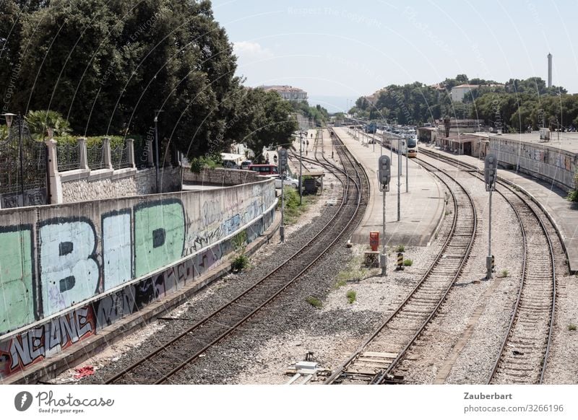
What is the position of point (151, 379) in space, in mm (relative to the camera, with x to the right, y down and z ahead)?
(-2709, 3349, 14750)

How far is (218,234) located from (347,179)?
36048 mm

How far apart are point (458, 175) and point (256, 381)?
169ft

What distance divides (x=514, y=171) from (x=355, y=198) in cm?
2022

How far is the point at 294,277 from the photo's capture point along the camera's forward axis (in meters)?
25.8

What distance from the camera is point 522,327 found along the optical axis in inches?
762

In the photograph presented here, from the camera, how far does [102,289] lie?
17.5 m

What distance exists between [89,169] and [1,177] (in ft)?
21.3

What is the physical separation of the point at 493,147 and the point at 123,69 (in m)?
45.6

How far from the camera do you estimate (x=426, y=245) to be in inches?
1281

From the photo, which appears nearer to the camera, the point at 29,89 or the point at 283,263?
the point at 283,263

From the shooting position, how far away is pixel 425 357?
16.8 m

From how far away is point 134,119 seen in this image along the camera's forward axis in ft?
126

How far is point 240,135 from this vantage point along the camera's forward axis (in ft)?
149

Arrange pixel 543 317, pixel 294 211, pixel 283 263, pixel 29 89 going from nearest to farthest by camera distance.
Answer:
1. pixel 543 317
2. pixel 283 263
3. pixel 29 89
4. pixel 294 211

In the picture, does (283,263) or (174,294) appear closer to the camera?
(174,294)

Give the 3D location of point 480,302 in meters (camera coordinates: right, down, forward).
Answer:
(5.69, 2.76, 22.31)

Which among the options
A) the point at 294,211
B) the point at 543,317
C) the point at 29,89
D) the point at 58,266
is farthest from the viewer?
the point at 294,211

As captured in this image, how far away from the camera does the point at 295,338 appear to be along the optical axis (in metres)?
18.2

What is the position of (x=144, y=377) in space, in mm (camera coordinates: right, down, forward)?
(-2865, 3338, 14891)

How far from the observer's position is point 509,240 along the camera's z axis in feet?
108

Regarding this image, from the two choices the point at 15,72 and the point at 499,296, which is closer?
the point at 499,296

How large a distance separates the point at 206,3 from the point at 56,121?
66.4ft
